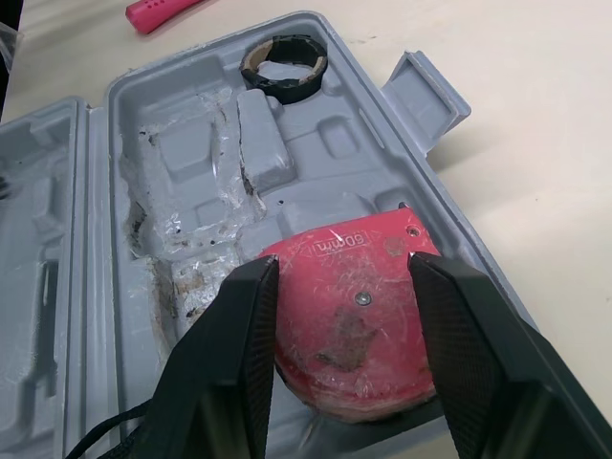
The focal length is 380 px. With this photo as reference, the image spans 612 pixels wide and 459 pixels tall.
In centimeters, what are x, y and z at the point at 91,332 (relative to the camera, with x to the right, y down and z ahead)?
(-7.4, 3.3, 12.6)

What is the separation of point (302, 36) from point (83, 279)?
153 millimetres

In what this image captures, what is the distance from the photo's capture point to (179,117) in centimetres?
19.7

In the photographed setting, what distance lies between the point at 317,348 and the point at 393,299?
0.025 m

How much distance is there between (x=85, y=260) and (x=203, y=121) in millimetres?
86

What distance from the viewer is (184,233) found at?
15.4 cm

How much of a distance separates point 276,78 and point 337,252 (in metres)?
0.113

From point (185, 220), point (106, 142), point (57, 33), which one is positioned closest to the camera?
point (185, 220)

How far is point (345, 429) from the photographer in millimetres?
104

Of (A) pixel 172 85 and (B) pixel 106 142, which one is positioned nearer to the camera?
(B) pixel 106 142

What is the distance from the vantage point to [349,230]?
0.119m

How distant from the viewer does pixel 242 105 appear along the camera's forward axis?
173mm

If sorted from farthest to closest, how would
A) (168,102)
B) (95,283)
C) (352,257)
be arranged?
(168,102), (95,283), (352,257)

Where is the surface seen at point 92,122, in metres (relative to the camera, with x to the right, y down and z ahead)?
(-0.111, -0.057, 0.190)

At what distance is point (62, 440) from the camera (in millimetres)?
108

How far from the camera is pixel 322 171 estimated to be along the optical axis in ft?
0.501

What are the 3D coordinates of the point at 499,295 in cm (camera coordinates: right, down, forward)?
(3.7, 1.2, 7.2)

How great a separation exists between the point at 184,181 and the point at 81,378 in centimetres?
8.8

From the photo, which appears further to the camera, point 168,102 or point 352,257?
point 168,102

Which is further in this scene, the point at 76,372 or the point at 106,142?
the point at 106,142

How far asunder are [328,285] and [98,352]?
0.079 m

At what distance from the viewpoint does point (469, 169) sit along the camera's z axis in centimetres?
15.1

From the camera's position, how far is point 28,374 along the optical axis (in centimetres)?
12.4
